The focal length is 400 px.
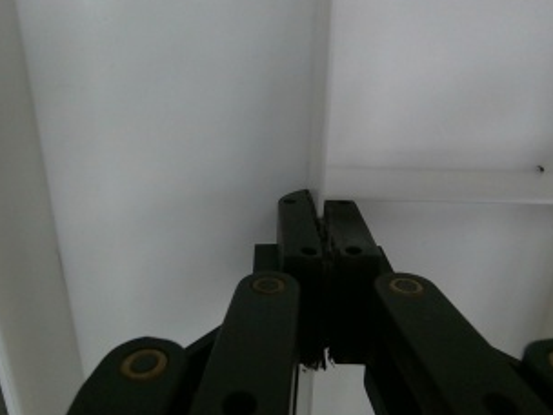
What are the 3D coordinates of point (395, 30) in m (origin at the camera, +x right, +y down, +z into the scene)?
(0.029, -0.044, 0.096)

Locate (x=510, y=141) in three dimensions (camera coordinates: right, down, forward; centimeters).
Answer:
(6.3, -1.8, 10.5)

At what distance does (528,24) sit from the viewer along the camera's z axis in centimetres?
9.5

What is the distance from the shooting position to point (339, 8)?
0.311 ft

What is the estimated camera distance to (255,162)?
0.356 ft

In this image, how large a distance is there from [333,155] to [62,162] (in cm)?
7.4

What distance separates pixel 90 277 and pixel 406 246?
0.316 ft

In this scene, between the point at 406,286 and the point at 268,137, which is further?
the point at 268,137

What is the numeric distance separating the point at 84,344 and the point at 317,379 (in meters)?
0.077

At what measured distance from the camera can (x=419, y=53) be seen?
9.8cm

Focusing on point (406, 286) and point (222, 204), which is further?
point (222, 204)

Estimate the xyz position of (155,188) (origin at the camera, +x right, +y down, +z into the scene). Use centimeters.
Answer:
(-3.4, -0.5, 11.2)

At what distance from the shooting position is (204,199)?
112 millimetres

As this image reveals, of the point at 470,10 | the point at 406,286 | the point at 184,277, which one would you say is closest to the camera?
the point at 406,286

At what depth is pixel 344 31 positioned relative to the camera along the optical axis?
3.81 inches

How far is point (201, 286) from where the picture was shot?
0.401 feet

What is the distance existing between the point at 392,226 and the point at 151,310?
0.258ft

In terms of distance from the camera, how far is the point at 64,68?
10.1cm

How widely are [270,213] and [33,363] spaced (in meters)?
0.075

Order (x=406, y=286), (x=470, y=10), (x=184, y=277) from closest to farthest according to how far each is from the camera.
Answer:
(x=406, y=286), (x=470, y=10), (x=184, y=277)

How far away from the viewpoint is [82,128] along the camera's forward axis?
10.6 cm

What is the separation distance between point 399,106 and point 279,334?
70 millimetres

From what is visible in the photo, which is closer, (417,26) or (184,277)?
(417,26)
